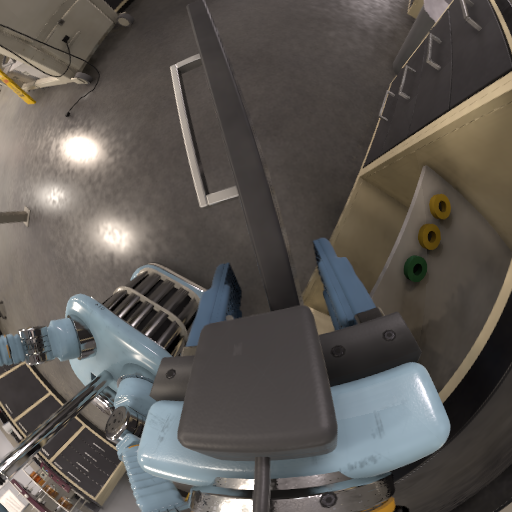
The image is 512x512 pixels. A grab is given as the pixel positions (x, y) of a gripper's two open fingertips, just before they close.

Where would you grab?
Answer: [[408, 284], [419, 251]]

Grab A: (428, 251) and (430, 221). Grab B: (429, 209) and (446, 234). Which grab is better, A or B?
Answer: A

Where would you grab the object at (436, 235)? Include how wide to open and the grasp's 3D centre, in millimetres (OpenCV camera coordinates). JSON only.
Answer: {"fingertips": [[426, 253], [429, 219]], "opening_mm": 81, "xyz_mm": [400, -46, 397]}

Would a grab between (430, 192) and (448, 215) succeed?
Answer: Yes

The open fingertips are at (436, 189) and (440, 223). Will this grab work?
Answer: Yes

